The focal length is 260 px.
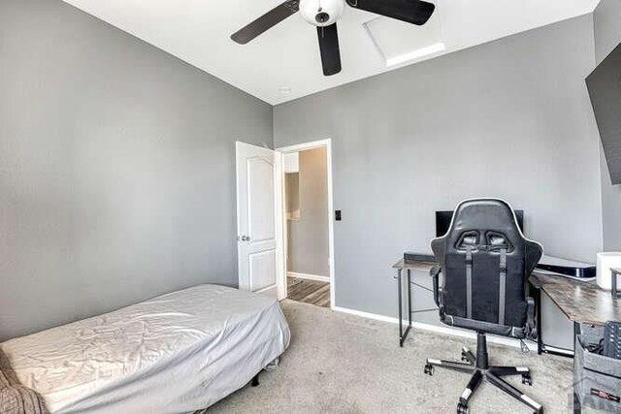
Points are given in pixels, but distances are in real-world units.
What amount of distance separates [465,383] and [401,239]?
1.29m

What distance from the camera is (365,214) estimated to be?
2.97 meters

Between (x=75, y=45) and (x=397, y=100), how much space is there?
2.74 m

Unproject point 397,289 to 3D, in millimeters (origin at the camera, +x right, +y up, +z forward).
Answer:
(929, -882, 2805)

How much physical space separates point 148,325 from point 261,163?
85.7 inches

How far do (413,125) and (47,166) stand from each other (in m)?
3.00

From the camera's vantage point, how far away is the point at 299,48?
2.39 metres

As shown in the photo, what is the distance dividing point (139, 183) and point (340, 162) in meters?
2.04

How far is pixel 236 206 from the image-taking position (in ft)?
10.1

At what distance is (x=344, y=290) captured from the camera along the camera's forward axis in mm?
3129

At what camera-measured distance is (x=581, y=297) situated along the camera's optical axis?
1.42 meters

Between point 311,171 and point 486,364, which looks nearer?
point 486,364

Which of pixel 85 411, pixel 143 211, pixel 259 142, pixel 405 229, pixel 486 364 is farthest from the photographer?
pixel 259 142

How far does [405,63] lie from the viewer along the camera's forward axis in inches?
105

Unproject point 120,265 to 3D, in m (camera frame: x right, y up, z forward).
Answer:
(-1.47, -0.45, 2.03)

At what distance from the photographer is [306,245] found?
15.5 ft

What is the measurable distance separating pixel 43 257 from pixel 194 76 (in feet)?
6.51

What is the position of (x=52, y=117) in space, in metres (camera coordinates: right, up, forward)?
(-1.69, 0.59, 1.72)

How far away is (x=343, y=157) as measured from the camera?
310 centimetres

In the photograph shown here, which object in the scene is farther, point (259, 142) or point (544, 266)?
point (259, 142)

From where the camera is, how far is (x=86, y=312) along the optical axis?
6.05 feet

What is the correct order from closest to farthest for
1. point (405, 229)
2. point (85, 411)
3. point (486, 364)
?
point (85, 411) → point (486, 364) → point (405, 229)

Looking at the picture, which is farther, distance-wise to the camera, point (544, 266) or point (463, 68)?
point (463, 68)
